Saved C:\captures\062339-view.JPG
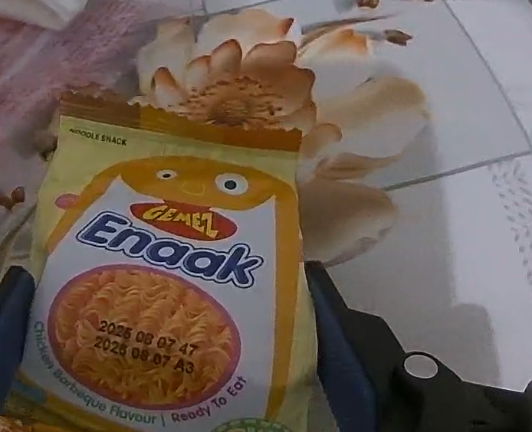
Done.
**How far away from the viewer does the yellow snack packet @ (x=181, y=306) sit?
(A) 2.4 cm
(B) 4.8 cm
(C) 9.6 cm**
(C)

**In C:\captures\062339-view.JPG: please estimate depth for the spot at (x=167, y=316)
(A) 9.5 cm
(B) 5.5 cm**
(A)

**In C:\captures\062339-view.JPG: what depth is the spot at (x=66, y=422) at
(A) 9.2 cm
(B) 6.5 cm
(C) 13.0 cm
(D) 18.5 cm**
(A)

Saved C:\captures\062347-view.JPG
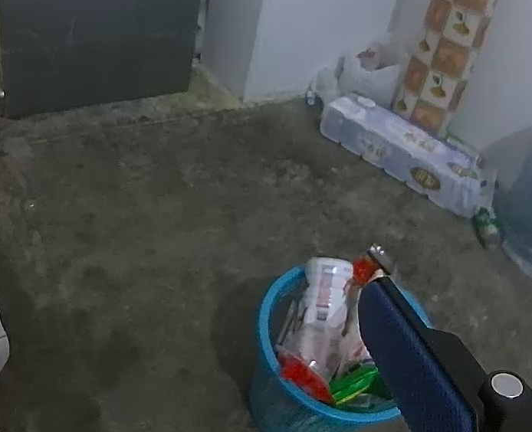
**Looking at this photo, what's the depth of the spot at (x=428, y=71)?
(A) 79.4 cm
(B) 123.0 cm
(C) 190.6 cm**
(B)

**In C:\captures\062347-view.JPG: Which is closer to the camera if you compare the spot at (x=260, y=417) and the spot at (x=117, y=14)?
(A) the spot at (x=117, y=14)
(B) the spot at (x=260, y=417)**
(B)

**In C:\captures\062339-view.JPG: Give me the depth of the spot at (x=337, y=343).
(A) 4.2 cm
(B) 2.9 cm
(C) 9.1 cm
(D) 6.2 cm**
(C)

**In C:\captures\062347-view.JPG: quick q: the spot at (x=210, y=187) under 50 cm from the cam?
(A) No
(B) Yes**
(A)

